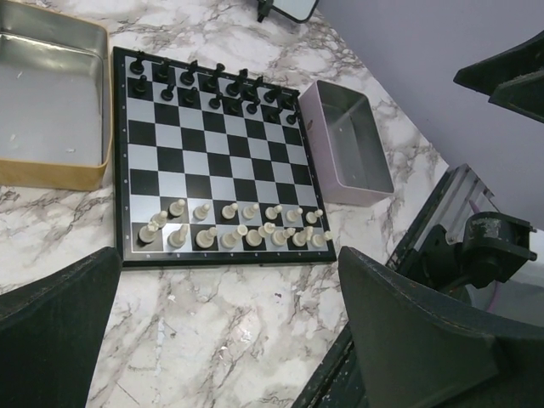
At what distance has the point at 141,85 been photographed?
0.440 metres

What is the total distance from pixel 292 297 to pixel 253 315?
6.1 centimetres

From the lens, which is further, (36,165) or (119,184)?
(119,184)

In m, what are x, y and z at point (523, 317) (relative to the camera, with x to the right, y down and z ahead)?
(0.438, 0.199, 0.669)

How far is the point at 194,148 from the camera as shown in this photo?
0.449m

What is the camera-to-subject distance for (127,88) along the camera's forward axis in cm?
43.4

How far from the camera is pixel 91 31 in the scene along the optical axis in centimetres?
42.2

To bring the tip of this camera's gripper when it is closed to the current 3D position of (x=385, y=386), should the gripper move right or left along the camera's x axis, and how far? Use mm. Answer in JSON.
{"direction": "right", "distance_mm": 50}

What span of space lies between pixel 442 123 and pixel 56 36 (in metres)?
0.715

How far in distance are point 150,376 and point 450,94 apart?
28.79 inches

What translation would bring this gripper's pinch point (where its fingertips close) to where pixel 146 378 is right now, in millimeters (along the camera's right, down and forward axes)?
(-101, 144, 188)

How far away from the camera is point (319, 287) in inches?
19.09

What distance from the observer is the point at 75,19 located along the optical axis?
16.02 inches

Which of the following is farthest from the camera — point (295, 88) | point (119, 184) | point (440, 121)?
point (440, 121)

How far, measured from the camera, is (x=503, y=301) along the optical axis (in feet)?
2.209

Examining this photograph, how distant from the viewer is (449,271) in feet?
1.812

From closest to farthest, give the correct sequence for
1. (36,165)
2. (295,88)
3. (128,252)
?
(36,165) < (128,252) < (295,88)

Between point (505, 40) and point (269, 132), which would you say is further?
point (505, 40)

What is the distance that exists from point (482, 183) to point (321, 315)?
1.792ft

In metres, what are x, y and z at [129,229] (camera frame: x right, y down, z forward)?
(-0.146, 0.026, 0.367)

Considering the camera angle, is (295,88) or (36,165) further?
(295,88)

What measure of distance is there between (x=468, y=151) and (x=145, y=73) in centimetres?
66.1

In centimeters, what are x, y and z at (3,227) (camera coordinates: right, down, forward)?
(-25.0, 2.2, 32.2)

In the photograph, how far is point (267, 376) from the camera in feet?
1.312

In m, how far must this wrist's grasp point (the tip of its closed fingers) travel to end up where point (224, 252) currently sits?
0.271

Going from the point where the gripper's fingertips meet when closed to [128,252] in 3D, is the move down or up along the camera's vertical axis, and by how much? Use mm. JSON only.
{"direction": "down", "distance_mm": 27}

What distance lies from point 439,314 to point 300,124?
20.11 inches
